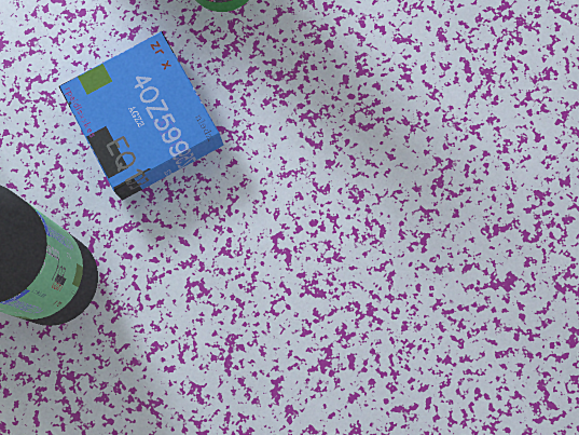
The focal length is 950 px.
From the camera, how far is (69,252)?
0.54m

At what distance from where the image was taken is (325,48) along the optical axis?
63.8 centimetres

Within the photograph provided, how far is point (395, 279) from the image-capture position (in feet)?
1.98

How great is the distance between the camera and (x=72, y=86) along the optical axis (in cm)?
61.0

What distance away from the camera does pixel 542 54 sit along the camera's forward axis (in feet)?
2.07

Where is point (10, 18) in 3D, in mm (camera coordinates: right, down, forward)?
(-192, -137, 651)

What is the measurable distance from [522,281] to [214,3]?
0.27 meters

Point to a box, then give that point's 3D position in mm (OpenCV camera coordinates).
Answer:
(141,116), at (-94, -65, 604)

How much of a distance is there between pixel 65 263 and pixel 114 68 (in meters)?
0.15

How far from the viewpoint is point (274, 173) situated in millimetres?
621

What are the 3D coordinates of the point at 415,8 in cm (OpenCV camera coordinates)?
(8.5, -14.1, 64.1)

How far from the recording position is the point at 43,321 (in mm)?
580

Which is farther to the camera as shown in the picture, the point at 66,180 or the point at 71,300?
the point at 66,180

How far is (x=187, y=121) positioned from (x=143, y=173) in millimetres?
43

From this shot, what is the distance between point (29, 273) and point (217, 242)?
0.15 metres

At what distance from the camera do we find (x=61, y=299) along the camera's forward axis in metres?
0.55
